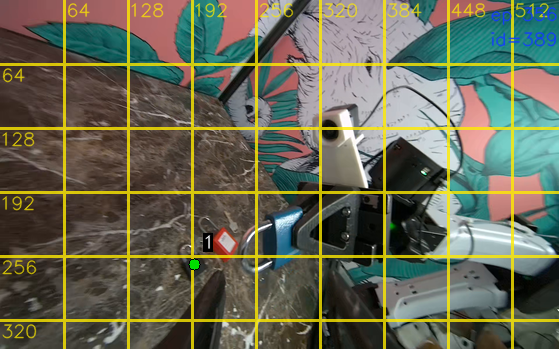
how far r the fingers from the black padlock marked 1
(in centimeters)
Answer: The separation between the fingertips and the black padlock marked 1 measures 26 cm.
